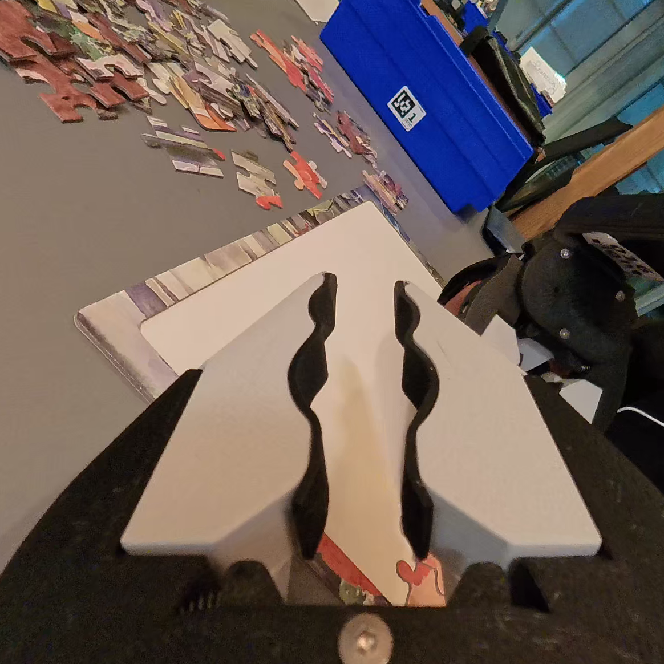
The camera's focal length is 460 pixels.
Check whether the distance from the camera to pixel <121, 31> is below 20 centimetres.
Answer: No.
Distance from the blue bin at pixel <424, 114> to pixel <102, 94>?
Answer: About 39.6 centimetres.
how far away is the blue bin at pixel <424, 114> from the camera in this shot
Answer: About 52.4 centimetres.
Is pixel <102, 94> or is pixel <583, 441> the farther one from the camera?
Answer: Pixel <102, 94>.
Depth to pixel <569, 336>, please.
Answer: About 22.7 centimetres.
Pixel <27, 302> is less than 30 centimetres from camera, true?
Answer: Yes.
